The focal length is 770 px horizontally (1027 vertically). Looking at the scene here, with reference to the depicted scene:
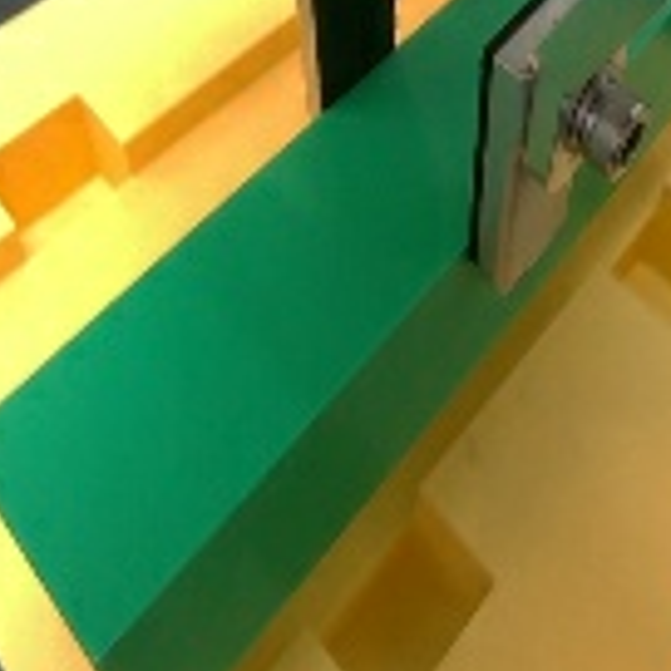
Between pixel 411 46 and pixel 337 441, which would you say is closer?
pixel 337 441

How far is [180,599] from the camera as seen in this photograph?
0.11 metres

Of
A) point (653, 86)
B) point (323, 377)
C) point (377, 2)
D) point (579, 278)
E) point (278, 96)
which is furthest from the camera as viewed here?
point (278, 96)

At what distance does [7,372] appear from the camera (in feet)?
0.65

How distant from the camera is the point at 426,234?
135 millimetres

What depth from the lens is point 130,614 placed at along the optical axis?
0.350 ft

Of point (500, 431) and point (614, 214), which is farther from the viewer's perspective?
point (614, 214)

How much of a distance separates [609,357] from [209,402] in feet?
0.35

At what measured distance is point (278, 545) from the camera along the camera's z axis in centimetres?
12.8

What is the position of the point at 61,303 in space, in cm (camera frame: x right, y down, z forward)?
(-7.2, -0.6, 20.7)

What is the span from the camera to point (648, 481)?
0.17 meters

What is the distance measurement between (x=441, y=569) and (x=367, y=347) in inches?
2.78

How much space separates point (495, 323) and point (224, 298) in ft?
0.20

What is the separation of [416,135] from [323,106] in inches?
0.76

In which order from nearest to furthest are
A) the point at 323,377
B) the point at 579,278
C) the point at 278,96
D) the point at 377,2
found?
the point at 323,377
the point at 377,2
the point at 579,278
the point at 278,96

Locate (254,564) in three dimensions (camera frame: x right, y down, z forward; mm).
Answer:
(-13, 28, 125)

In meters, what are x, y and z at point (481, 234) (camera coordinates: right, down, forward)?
(0.024, -0.013, 0.127)

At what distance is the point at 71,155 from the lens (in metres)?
0.24

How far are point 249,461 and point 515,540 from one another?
72 mm

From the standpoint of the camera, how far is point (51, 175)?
0.23 meters

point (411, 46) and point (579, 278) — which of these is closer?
point (411, 46)

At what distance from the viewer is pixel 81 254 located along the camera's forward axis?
0.21 m
